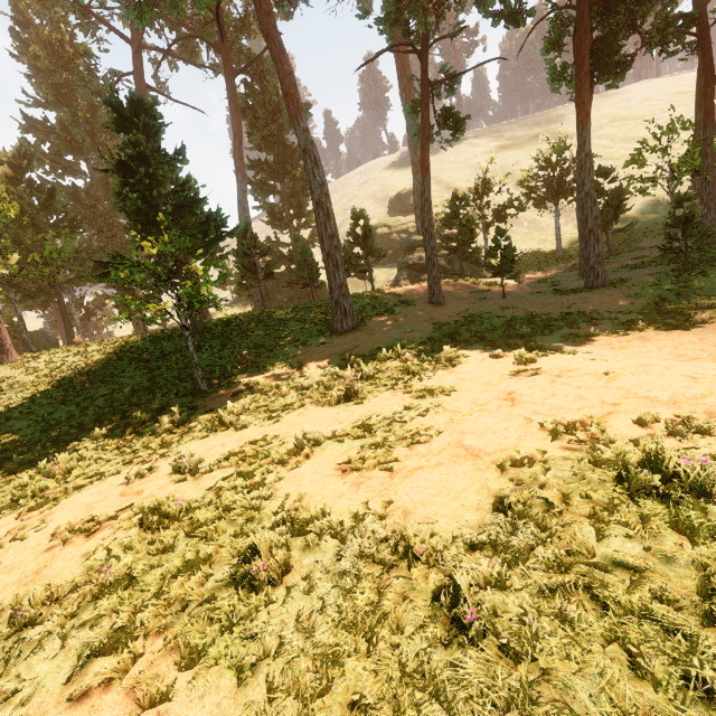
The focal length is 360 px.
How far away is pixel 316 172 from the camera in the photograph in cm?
1501

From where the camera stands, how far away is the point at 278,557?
3529mm

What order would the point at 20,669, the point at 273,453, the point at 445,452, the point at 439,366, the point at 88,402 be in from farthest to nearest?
the point at 88,402, the point at 439,366, the point at 273,453, the point at 445,452, the point at 20,669

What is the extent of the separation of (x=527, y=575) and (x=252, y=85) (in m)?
43.3

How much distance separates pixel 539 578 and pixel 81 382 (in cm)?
1789

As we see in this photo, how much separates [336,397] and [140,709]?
7112 millimetres

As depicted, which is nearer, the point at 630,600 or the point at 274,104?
the point at 630,600

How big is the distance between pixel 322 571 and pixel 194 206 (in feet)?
64.6

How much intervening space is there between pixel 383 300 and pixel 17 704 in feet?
61.2

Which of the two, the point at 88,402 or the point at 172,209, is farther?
the point at 172,209

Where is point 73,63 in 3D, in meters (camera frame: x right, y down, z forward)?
(-31.61, -32.73, 39.75)

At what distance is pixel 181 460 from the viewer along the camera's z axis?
6953mm

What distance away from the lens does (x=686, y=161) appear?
65.3 feet

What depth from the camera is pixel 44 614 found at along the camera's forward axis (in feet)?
12.3

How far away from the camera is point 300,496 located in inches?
196

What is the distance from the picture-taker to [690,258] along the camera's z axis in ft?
60.6

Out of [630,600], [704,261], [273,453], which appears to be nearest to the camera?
[630,600]

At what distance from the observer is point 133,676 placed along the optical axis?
2854 mm

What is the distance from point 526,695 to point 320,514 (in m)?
2.70

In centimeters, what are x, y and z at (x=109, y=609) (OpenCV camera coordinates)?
(-249, 251, 358)

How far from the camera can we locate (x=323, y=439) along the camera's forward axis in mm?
7078

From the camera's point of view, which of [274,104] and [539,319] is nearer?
[539,319]

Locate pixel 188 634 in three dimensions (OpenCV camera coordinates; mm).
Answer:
(-1447, 2364, 3057)
